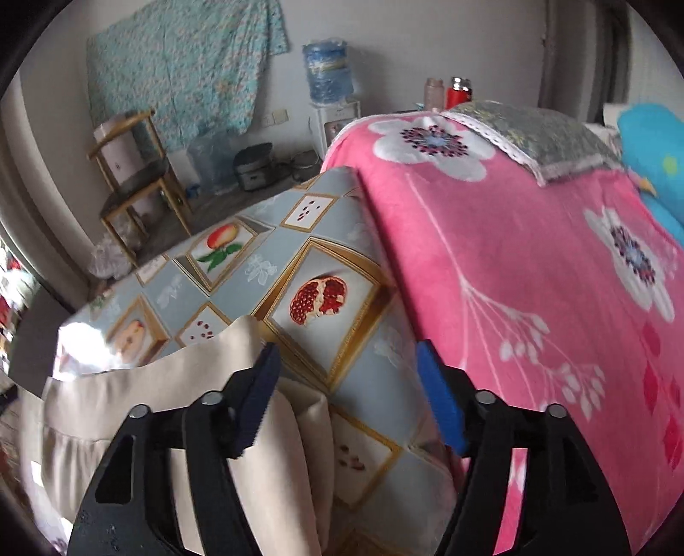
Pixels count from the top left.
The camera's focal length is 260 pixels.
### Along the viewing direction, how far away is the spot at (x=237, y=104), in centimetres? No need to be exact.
126

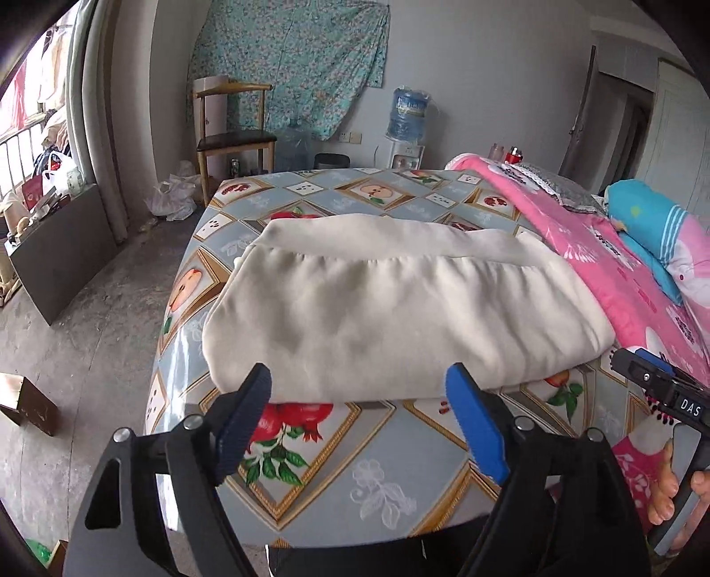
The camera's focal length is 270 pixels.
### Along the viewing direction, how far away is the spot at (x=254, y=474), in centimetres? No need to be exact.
16

